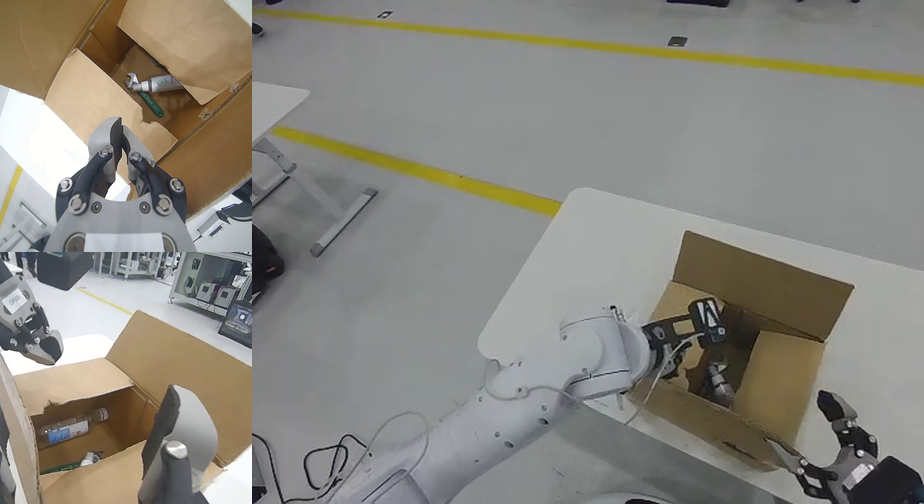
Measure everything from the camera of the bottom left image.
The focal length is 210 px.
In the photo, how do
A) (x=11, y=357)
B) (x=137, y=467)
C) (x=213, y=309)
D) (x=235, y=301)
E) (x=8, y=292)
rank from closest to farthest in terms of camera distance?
(x=8, y=292), (x=137, y=467), (x=11, y=357), (x=235, y=301), (x=213, y=309)

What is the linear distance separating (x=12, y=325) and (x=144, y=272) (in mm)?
5145

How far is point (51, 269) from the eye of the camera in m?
0.186

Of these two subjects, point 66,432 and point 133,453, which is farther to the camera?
point 66,432

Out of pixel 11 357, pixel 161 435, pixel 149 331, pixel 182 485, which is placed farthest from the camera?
pixel 11 357

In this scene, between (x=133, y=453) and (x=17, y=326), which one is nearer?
(x=17, y=326)

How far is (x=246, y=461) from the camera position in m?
0.509

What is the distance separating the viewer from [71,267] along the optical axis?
0.184m

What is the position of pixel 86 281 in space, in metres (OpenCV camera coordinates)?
(-0.805, -1.901, 4.132)

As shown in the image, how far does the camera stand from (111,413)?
0.480m

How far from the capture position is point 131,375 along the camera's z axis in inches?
16.23

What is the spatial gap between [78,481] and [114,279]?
4.976 meters

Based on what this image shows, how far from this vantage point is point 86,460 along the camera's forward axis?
392mm

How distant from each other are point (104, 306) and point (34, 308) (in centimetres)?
307.7

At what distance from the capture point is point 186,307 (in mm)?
3614

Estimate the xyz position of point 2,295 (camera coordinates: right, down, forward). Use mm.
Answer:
(-141, -96, 220)

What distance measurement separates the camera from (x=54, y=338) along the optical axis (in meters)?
0.280

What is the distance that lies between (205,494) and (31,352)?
1.379 feet

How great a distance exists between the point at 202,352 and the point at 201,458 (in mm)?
271

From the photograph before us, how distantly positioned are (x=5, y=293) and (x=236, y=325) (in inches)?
116.49

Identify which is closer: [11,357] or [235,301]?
[11,357]

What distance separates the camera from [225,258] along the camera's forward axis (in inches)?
127.04

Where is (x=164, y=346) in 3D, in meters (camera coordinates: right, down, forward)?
(0.062, -0.053, 0.380)
